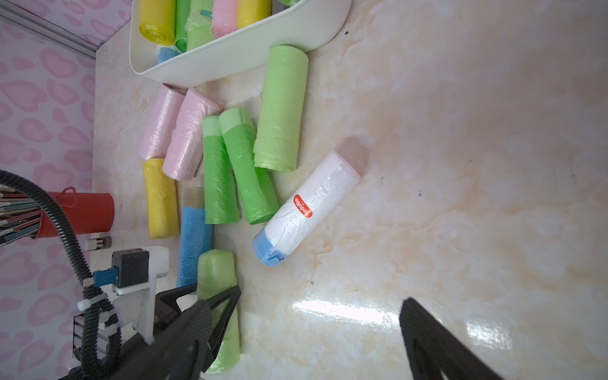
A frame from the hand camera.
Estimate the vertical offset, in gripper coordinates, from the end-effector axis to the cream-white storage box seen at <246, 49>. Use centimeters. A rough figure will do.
Up 12 centimeters.
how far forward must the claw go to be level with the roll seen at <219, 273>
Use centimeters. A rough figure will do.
15 centimeters.
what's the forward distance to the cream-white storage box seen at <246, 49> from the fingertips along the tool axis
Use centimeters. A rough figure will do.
25 centimeters.
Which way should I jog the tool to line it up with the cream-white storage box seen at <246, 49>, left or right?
Left.
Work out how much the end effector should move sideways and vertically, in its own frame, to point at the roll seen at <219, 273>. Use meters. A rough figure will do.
Left 0.11 meters / down 0.13 meters.
